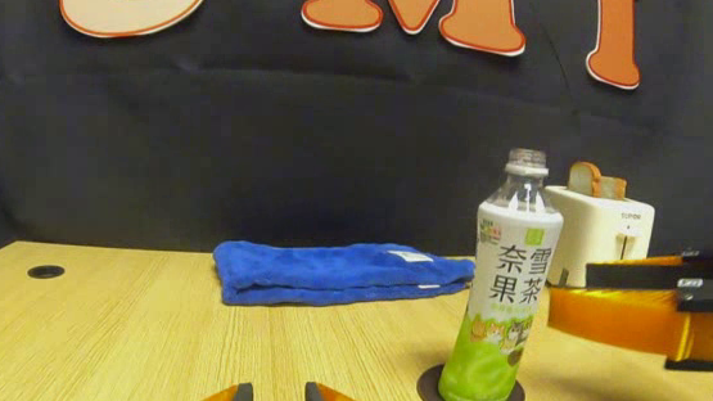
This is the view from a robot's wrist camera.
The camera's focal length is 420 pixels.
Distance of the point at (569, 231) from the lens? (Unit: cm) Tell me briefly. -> The point at (569, 231) is at a depth of 59.0 centimetres.
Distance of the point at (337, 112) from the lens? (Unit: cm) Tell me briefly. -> The point at (337, 112) is at a depth of 61.2 centimetres.
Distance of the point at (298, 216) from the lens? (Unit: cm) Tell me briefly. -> The point at (298, 216) is at a depth of 65.2 centimetres.
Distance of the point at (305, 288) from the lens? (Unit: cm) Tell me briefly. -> The point at (305, 288) is at a depth of 52.9 centimetres.
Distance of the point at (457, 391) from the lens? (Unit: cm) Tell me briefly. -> The point at (457, 391) is at a depth of 30.6 centimetres.
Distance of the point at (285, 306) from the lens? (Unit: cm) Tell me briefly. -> The point at (285, 306) is at a depth of 51.8 centimetres.
